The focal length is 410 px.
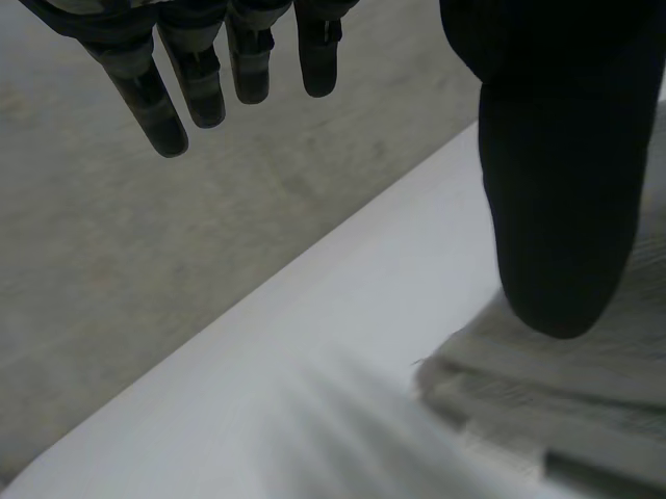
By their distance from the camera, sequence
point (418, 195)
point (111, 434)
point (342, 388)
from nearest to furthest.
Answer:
point (342, 388) < point (111, 434) < point (418, 195)

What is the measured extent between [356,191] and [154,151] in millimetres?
350

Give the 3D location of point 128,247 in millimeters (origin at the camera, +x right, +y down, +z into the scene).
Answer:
(-308, -8, 610)

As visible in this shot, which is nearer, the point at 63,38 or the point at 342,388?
the point at 342,388

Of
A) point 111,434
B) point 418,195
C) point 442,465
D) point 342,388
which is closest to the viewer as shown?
point 442,465

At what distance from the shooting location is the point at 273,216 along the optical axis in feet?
2.300

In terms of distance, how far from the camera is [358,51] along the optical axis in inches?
29.44

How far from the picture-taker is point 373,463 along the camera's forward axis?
24.0 centimetres

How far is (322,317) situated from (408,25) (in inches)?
25.07

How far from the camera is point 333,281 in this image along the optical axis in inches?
20.62

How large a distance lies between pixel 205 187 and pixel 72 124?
19.8 centimetres

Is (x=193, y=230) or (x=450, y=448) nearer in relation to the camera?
(x=450, y=448)

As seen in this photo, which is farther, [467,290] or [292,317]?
[292,317]

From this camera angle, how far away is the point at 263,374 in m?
0.408

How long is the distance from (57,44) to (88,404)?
51.5cm

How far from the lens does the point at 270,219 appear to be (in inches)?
27.50

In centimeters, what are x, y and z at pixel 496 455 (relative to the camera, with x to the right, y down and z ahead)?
(8.1, 10.2, 20.3)

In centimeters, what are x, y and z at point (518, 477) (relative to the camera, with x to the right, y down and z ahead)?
(8.5, 10.4, 18.7)

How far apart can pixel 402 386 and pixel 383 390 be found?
15 millimetres

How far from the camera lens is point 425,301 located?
1.190ft

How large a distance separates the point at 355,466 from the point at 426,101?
0.739 meters

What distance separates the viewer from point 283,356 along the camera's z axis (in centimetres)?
42.0

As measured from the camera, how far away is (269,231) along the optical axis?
700 mm
